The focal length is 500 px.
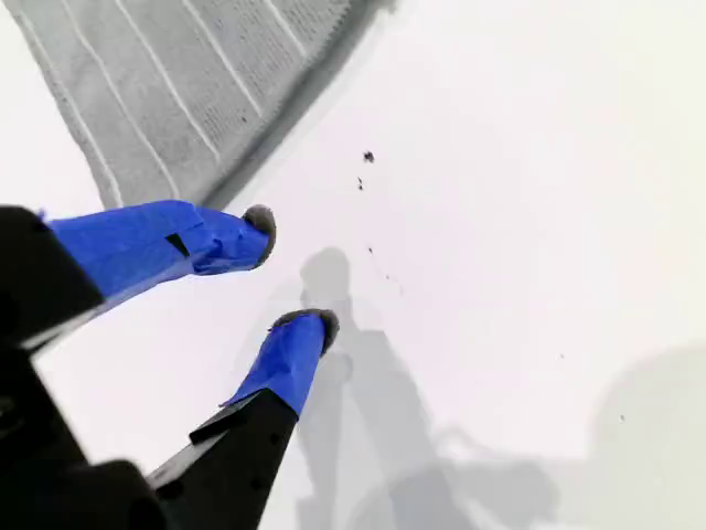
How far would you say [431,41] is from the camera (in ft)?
0.528

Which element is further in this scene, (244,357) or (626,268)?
(244,357)

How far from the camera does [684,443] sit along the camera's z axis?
129 millimetres

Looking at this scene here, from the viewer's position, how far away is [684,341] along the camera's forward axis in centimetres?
12.9

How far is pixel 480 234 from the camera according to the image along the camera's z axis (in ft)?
0.506

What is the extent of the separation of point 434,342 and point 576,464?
5.3cm

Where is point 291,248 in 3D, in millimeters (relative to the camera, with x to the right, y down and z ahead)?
(-25, -6, 191)

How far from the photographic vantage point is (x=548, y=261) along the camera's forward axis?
5.71 inches

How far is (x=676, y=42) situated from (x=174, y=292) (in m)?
0.202

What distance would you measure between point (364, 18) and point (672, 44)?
9.5 centimetres

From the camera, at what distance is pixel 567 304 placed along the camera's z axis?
143 millimetres

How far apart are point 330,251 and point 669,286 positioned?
10.5 centimetres

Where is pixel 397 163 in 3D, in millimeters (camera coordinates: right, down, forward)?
(14, -34, 168)

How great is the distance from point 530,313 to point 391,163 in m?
0.066

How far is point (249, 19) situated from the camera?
7.80 inches

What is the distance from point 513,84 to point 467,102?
1.4cm

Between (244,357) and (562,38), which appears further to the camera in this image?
(244,357)

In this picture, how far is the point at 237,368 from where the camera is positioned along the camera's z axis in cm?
20.5

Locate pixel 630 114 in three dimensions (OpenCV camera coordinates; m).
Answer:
(0.073, -0.040, 0.134)

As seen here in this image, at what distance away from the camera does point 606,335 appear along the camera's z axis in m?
0.138

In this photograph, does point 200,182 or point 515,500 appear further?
point 200,182
